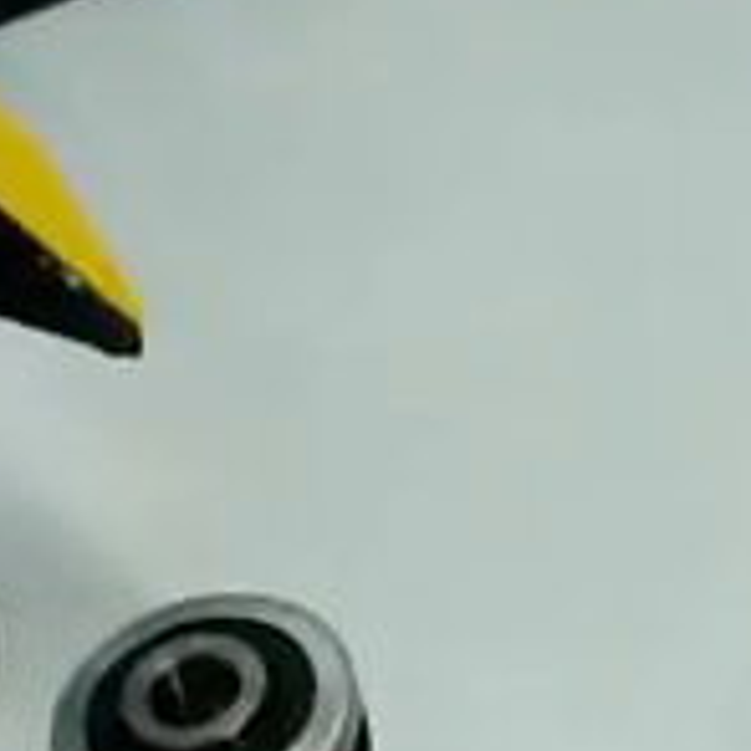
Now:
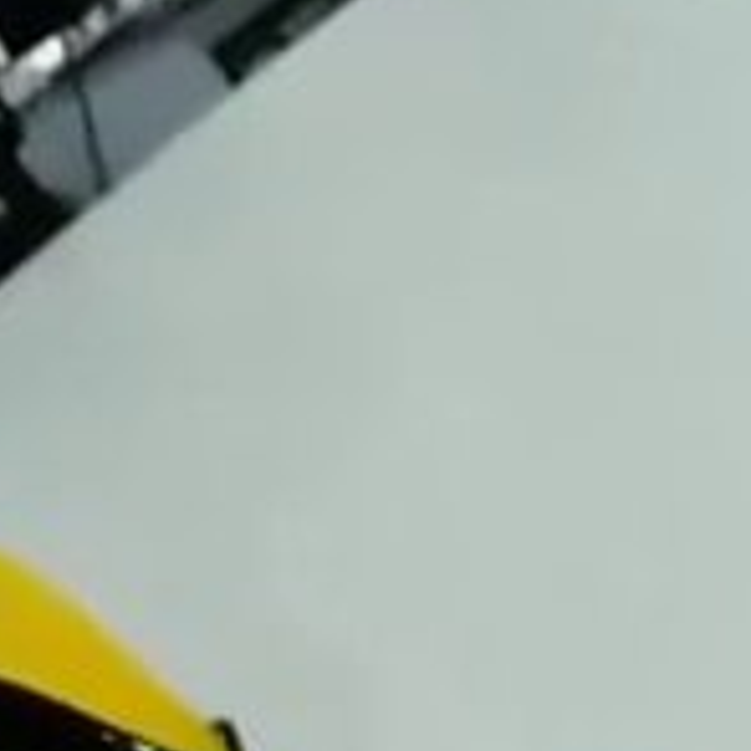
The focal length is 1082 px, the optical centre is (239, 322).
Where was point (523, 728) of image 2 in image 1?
[462, 610]
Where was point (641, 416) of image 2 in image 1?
[670, 359]
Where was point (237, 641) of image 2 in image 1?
[204, 419]
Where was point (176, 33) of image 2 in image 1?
out of view
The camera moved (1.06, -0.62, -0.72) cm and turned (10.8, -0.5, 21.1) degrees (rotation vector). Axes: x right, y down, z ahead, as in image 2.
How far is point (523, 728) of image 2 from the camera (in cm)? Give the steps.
Same point in image 1: (462, 610)
Lens distortion: too large to triangulate
Estimated depth ≈ 16.1 cm
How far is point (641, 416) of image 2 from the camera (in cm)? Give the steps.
Same point in image 1: (670, 359)
Lens distortion: too large to triangulate
Estimated depth ≈ 21.2 cm
